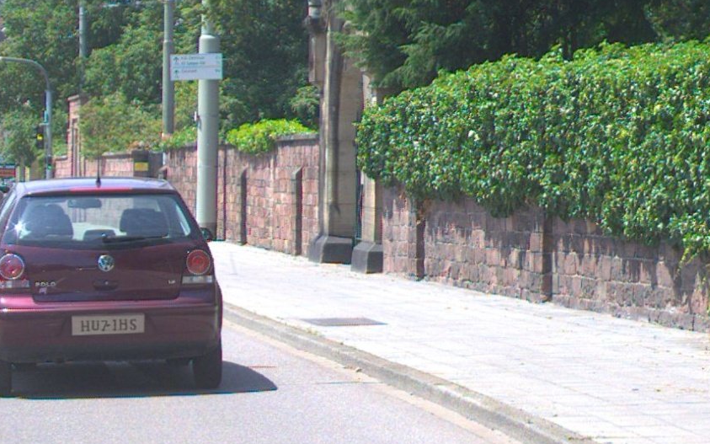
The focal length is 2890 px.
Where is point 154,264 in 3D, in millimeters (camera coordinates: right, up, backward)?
(-1306, -273, -18919)

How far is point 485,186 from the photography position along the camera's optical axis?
32.7m

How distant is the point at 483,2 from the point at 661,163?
11.5 metres

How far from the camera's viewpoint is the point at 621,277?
27317 mm

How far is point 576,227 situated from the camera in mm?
28990

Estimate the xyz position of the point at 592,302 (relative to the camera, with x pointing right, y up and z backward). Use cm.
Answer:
(234, -79, -2830)

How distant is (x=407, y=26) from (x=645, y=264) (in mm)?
11263

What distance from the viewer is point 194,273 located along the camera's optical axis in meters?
19.0

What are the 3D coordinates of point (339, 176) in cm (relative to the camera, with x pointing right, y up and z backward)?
(-23, 71, -4489)

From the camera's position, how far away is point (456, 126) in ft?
111

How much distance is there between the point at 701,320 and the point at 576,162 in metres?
3.76

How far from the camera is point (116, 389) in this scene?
67.0 ft

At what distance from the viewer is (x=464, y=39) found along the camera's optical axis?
1391 inches

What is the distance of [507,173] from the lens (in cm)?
3071

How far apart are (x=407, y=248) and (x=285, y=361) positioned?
1569cm

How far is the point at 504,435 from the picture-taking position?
1649 cm

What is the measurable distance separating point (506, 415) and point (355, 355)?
592 cm
